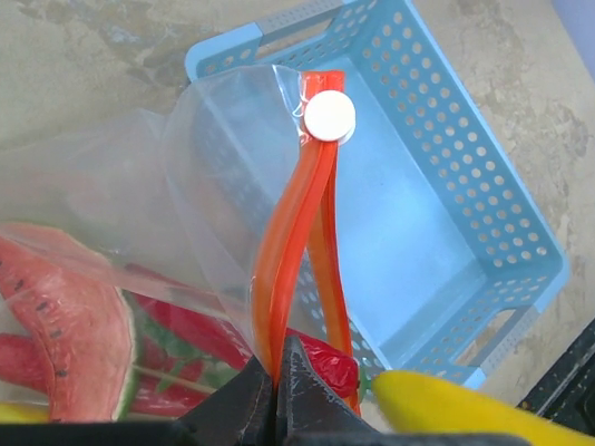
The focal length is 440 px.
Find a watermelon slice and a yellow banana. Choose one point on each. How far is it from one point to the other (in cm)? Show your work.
Watermelon slice: at (78, 318), depth ≈ 25.3 cm
Yellow banana: at (1, 411), depth ≈ 24.8 cm
Difference in the image plane ≈ 6.8 cm
Depth difference = 25.3 - 24.8 = 0.5 cm
Straight-line distance = sqrt(difference in the image plane^2 + depth difference^2) = sqrt(6.8^2 + 0.5^2) = 6.8 cm
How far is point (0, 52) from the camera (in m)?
0.299
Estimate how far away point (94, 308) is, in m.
0.256
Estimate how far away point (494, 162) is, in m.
0.368
